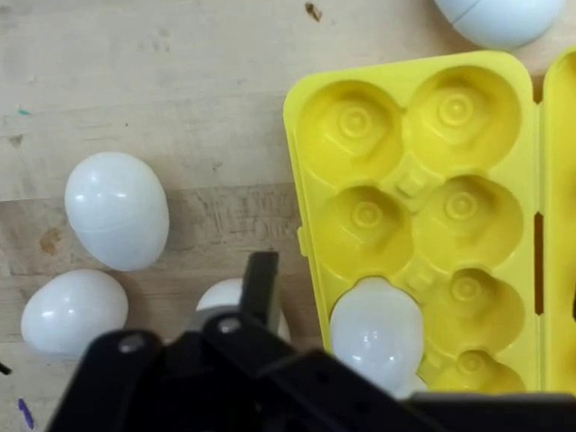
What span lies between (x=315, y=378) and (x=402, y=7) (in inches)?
7.67

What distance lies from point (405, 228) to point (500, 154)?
0.189ft

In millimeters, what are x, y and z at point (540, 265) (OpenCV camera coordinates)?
(116, 23, 248)

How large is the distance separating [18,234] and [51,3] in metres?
0.13

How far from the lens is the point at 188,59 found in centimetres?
26.6

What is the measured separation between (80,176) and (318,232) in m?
0.11

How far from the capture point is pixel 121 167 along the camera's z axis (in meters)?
0.26

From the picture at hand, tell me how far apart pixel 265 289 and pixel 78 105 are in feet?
0.64

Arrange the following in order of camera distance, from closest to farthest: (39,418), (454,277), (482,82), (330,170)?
(482,82) < (330,170) < (454,277) < (39,418)

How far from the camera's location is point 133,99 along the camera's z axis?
279 millimetres

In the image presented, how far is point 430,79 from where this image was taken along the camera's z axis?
0.743 feet

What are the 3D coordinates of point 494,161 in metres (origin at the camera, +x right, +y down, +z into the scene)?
(0.089, -0.023, 0.232)

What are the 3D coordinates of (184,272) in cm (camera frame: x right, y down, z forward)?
(-5.7, 3.2, 31.3)

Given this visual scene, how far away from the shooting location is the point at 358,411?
8.4 centimetres

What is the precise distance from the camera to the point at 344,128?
26.0cm

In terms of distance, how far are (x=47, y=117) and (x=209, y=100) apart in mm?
86

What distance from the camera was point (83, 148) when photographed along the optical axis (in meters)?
0.29

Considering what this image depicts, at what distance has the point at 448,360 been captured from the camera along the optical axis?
10.80 inches

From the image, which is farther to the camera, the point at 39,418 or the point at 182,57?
the point at 39,418

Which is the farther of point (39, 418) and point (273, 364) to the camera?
point (39, 418)

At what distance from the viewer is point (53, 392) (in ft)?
1.20

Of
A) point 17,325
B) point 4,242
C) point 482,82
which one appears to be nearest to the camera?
point 482,82
